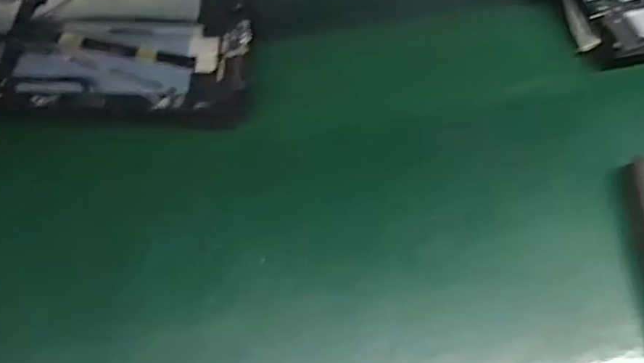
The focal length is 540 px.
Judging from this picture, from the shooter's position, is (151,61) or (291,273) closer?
(291,273)

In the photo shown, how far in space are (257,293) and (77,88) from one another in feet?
0.686

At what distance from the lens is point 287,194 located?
0.421 m

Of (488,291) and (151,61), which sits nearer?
(488,291)

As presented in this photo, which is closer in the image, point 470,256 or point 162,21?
point 470,256

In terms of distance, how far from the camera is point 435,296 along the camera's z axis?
0.383 m

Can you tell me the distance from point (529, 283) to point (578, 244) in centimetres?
4.9

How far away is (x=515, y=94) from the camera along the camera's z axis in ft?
1.645

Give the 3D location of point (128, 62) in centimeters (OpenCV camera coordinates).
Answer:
(-15.5, -9.5, 44.2)

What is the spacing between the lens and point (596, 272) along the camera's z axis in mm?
386

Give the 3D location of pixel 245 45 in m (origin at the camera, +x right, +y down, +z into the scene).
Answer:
(-0.063, -0.113, 0.457)

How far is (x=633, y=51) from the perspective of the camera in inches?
18.67

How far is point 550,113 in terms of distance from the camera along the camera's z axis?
48.4 centimetres

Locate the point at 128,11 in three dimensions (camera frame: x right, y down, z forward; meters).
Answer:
(-0.163, -0.144, 0.467)

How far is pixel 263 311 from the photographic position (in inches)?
14.73

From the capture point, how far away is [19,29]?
459mm

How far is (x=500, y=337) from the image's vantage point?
0.369m

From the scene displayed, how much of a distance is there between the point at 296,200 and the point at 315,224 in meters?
0.025

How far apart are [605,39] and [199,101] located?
1.192 feet

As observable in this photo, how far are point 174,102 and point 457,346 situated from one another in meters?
0.275
